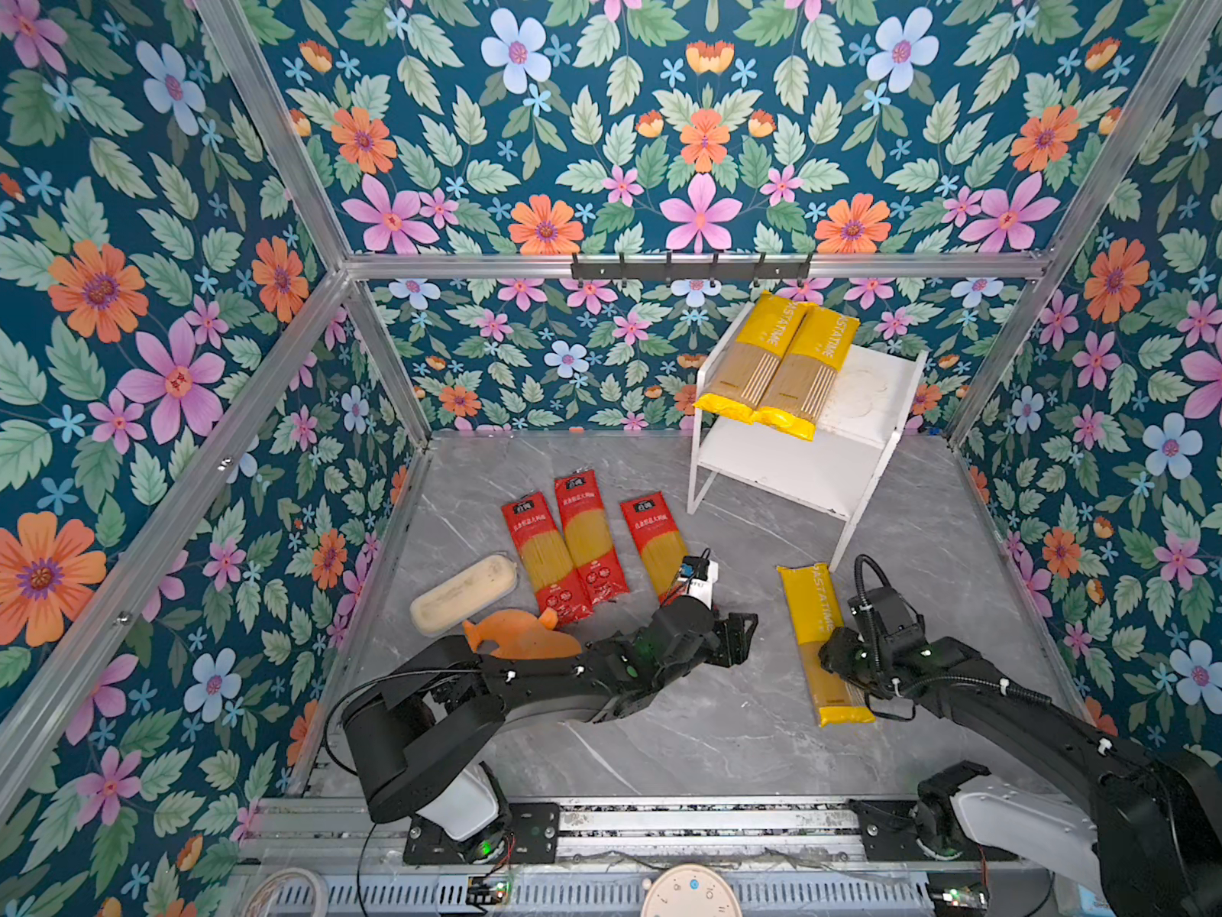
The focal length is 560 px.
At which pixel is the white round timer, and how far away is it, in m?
(691, 889), 0.695 m
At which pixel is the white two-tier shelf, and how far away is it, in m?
(858, 435), 0.775 m
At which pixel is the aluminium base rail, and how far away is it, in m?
(606, 828), 0.771 m
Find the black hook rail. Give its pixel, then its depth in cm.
(668, 271), 92.7 cm
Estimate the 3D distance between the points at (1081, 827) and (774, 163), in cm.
88.0
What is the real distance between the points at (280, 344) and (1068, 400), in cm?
123.8
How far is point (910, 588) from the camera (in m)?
0.992
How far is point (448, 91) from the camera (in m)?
0.759
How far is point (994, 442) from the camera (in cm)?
113.9
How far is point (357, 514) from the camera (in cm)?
104.2
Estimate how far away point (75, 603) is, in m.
0.546
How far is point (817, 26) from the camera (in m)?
0.703
